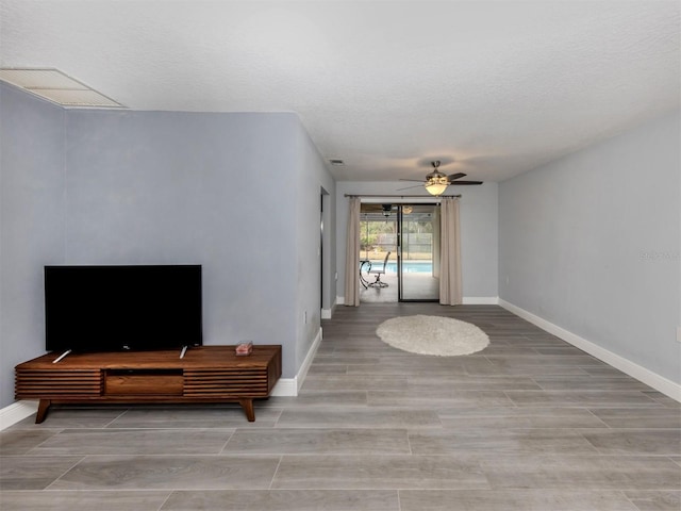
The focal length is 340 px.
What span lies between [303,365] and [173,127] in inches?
98.6

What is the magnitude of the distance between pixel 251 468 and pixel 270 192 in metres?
2.07

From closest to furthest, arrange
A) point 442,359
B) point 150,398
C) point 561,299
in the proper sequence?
point 150,398 → point 442,359 → point 561,299

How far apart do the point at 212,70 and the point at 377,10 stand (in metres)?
1.19

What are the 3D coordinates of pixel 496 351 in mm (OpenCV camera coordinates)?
(1875, 1158, 4098)

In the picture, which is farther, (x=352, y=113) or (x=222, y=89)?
(x=352, y=113)

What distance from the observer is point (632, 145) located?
3408 mm

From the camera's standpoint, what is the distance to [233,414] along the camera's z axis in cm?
269

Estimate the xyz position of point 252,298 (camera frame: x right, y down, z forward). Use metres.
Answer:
(-0.78, 0.38, 3.01)

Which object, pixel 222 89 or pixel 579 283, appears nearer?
pixel 222 89

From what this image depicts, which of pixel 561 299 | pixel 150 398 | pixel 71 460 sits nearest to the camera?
pixel 71 460

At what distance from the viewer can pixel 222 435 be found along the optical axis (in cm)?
239

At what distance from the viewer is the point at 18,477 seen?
198 centimetres

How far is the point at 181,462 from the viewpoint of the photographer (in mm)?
2102

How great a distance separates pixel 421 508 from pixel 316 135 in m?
3.30

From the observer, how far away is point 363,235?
28.6ft

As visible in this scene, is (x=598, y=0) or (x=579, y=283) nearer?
(x=598, y=0)

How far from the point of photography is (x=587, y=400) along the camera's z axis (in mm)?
2865

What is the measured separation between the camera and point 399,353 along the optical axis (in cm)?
405

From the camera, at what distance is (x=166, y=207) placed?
3.00 m

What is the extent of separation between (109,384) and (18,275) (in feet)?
3.54

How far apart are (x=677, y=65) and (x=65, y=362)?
15.5 ft

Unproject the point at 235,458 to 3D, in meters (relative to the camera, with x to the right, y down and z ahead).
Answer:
(-0.66, 1.28, 2.14)
